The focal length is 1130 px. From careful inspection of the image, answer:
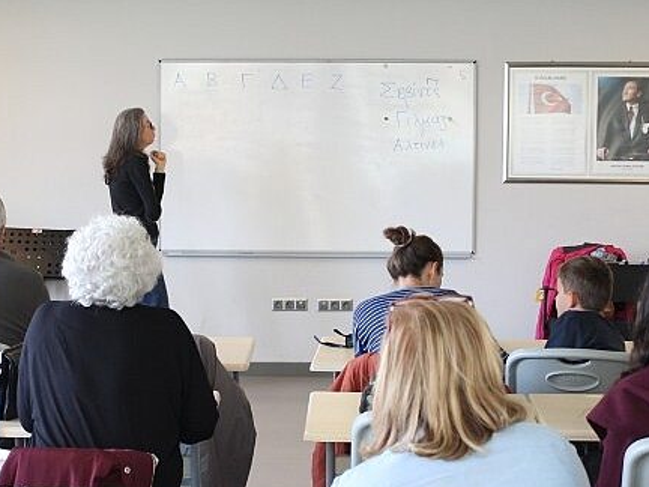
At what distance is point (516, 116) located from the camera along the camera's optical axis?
6993 mm

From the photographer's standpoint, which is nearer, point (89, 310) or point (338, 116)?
point (89, 310)

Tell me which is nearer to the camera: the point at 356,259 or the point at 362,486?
the point at 362,486

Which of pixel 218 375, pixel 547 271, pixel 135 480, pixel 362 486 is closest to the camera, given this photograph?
pixel 362 486

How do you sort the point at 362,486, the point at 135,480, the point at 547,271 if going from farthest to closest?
the point at 547,271 → the point at 135,480 → the point at 362,486

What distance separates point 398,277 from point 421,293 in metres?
0.35

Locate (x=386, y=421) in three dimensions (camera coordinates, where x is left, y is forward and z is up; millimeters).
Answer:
(-104, 1899, -297)

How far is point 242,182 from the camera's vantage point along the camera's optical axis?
702 centimetres

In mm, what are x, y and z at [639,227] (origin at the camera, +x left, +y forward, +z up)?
(-1934, 7068, 97)

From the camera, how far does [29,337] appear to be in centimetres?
284

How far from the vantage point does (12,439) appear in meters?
3.32

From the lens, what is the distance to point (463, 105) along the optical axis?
6978 mm

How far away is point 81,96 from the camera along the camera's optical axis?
702 centimetres

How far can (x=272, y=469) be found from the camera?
5.17m

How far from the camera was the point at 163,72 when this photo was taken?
22.9 ft

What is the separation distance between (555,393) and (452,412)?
1.96m

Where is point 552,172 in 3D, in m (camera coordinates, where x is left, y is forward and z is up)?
(-1.40, 7.03, 0.44)

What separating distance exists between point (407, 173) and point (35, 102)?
93.4 inches

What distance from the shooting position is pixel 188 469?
145 inches

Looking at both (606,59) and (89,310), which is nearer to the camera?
(89,310)

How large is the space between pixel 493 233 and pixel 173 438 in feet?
14.7

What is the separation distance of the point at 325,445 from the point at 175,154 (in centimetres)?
399

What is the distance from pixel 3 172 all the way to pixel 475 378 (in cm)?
572
